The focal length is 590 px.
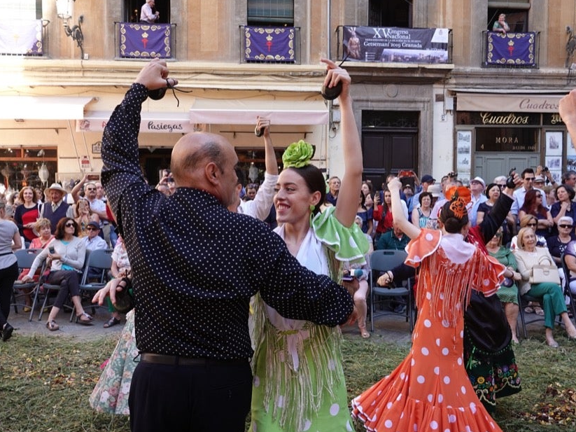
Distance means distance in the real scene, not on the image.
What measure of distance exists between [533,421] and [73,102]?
523 inches

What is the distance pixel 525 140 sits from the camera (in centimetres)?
1662

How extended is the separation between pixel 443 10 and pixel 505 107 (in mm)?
3167

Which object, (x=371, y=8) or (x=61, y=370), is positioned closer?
(x=61, y=370)

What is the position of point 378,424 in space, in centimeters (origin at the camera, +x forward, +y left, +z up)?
(390, -60, -139)

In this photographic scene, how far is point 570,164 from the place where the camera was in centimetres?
1655

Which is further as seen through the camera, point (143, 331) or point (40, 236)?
point (40, 236)

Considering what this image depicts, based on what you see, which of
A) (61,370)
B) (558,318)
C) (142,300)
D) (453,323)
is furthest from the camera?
(558,318)

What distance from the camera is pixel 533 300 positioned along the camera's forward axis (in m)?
7.42

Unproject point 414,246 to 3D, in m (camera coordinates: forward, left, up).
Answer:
(4.05, -0.88, -0.21)

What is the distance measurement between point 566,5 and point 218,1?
9613 millimetres

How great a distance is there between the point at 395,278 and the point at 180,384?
2806mm

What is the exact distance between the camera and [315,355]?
8.35 ft

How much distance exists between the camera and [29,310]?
8.70 meters

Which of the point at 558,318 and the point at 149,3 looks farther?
the point at 149,3

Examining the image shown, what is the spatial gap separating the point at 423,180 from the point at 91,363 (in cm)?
812

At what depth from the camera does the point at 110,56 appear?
15.5 meters

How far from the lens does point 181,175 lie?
2101 mm

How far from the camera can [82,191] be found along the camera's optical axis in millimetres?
11171

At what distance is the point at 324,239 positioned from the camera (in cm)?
261

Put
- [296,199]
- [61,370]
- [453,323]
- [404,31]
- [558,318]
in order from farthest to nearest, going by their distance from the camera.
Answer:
[404,31] → [558,318] → [61,370] → [453,323] → [296,199]

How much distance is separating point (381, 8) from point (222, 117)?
19.4 ft

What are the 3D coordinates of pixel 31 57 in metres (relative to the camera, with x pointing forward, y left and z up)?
(15.28, 6.65, 4.12)
